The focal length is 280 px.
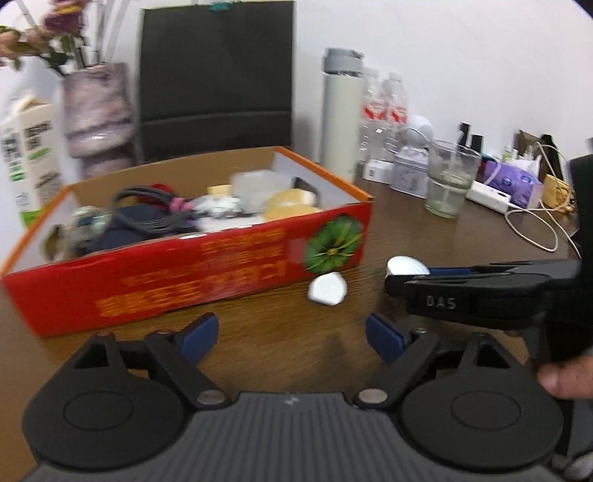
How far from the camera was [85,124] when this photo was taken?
30.1cm

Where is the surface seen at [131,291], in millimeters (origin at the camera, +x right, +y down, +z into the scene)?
(-118, 31, 175)

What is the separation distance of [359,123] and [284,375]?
39.0 centimetres

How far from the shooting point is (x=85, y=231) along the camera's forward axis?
214mm

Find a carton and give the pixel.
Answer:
(27,156)

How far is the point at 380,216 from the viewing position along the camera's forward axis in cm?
36.8

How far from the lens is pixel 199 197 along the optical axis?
0.38 metres

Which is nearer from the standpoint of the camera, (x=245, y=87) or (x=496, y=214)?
(x=245, y=87)

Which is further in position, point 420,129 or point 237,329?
point 420,129

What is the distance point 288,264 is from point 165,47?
37.6 centimetres

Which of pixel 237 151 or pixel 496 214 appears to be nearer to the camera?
pixel 237 151

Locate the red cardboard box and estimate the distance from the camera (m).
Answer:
[185,276], 0.187 m

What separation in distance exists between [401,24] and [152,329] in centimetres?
74.1

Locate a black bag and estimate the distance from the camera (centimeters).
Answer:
(217,78), 35.5 centimeters

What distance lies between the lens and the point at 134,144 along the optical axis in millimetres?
403

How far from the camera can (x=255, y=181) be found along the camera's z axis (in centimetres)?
34.6

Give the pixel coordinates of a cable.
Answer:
(533, 230)

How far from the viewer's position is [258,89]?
0.38 m

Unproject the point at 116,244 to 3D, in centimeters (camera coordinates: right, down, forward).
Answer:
(-17.0, -0.4, 22.7)

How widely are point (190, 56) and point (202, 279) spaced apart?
0.35 metres

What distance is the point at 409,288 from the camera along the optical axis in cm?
15.9
